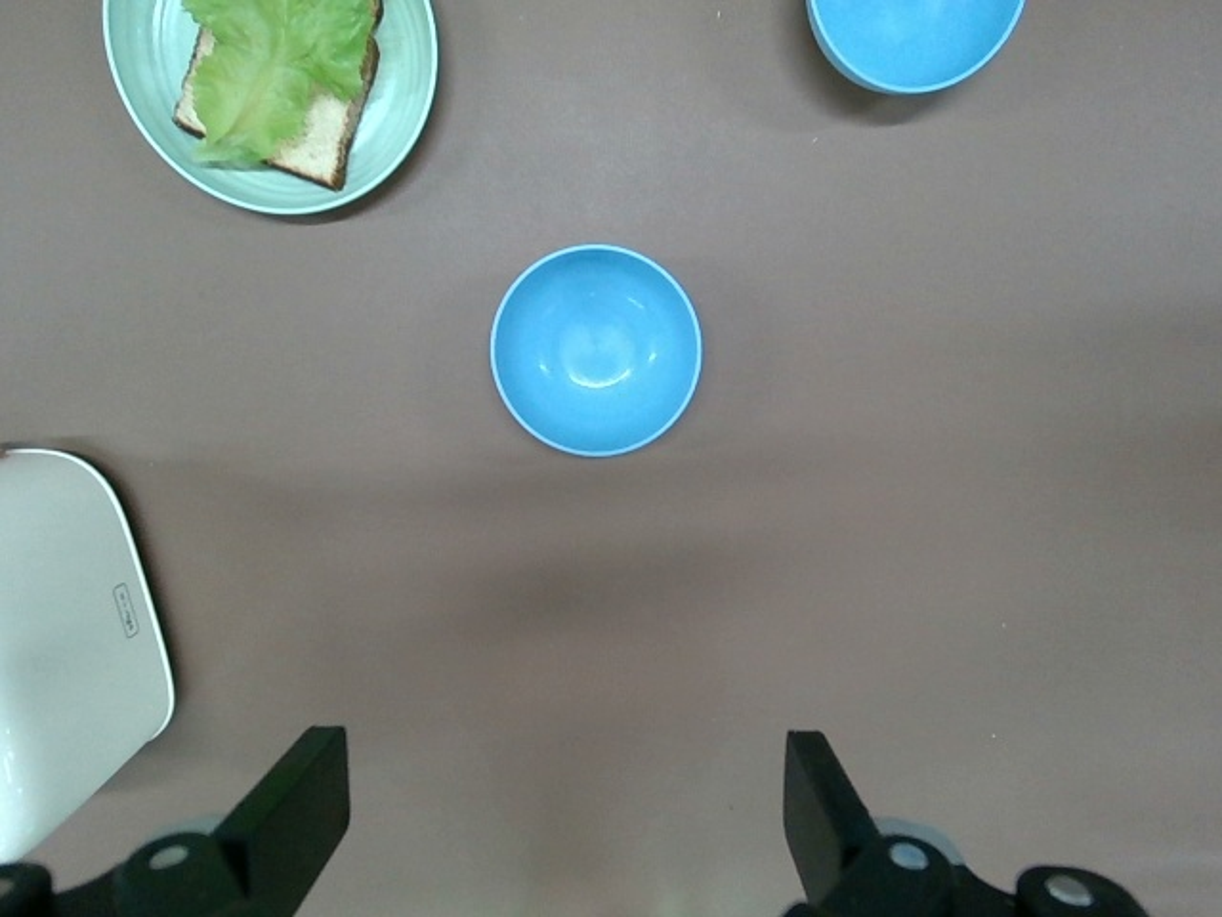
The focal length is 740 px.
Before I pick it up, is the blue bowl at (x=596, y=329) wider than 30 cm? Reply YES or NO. NO.
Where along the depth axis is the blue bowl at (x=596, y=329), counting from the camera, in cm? Around 50.3 cm.
